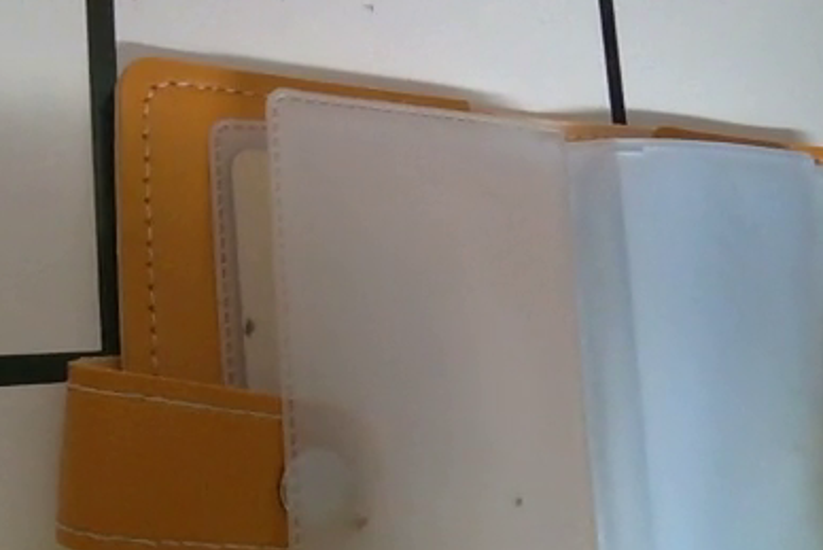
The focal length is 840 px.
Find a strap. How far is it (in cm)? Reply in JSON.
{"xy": [174, 461], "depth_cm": 10.2}
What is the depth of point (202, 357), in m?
0.114
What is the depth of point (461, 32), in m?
0.149
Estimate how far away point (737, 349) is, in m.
0.157
